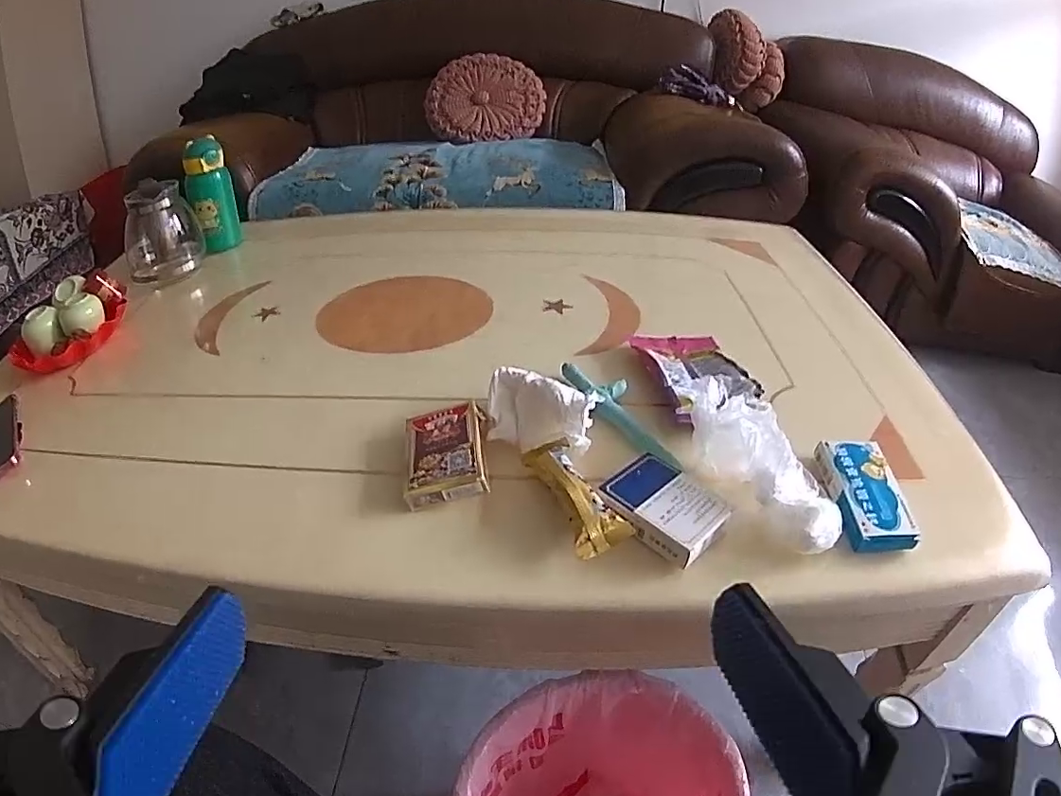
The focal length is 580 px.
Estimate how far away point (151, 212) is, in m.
0.743
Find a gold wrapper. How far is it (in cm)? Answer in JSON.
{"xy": [578, 504], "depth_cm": 38.4}
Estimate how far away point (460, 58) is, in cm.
155.8
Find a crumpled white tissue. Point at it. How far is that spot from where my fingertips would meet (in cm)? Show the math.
Where the fingertips would meet: pixel (475, 577), depth ~ 13.1 cm
Crumpled white tissue: pixel (538, 406), depth ~ 45.1 cm
Ahead = object depth - fingertip depth = 45.1 - 13.1 = 32.0 cm
Right of the fingertips ~ 4.8 cm
Down from the fingertips ~ -5.0 cm
Distance = sqrt(ahead**2 + right**2 + down**2) = sqrt(32.0**2 + 4.8**2 + (-5.0)**2) = 32.7 cm
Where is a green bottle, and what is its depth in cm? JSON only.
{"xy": [211, 196], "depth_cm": 83.1}
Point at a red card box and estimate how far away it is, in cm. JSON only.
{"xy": [446, 453], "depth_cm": 43.5}
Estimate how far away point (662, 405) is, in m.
0.514
